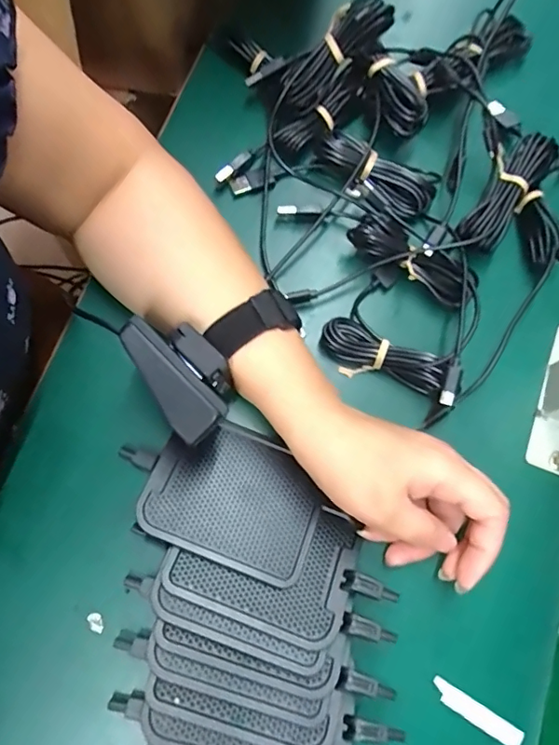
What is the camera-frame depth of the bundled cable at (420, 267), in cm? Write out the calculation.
Opposite edges: (357, 224), (474, 297)
Physical size across the line of sight ≈ 9.2 cm
Size in pixels = √((474 − 357)² + (297 − 224)²) = 138 px
Focal length ≈ 530 px
Distance from the camera = focal length × physical size / size in pixels = 530 × 9.2 / 138 = 35.3 cm
